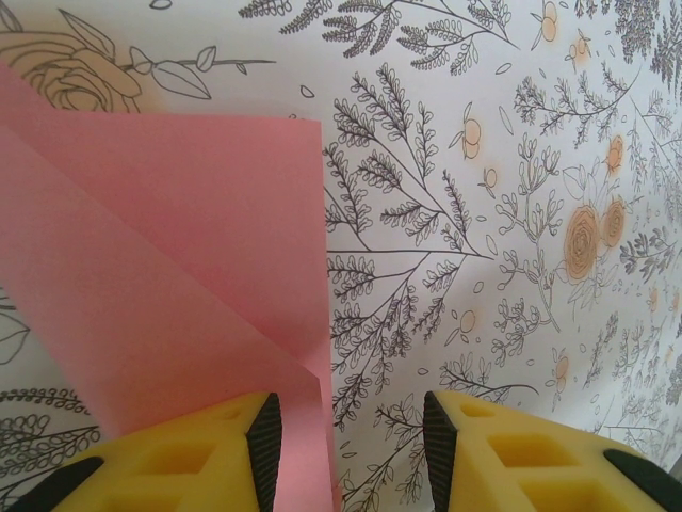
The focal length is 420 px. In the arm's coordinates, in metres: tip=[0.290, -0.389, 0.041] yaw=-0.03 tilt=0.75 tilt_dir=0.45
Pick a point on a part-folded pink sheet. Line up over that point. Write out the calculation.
Part-folded pink sheet: at (161, 245)
Going straight down, the gripper lands at: (303, 380)
Gap right in the picture ≈ -0.033 m
Gap up in the picture ≈ 0.038 m
Picture right, in the arm's axes = (cos(yaw), sin(yaw)) = (cos(-0.03), sin(-0.03)) = (1.000, -0.030)
Picture up, in the arm's axes = (-sin(yaw), cos(yaw)) = (0.030, 1.000)
Move = gap right · picture right + gap up · picture up = -0.033 · (1.000, -0.030) + 0.038 · (0.030, 1.000) = (-0.032, 0.039) m
Goal = tip + move = (0.290, -0.389) + (-0.032, 0.039) = (0.258, -0.350) m
Length of the move = √((-0.032)² + 0.039²) = 0.050 m
Lined up to begin with (within 0.02 m)? 0.050 ≥ 0.02, so no
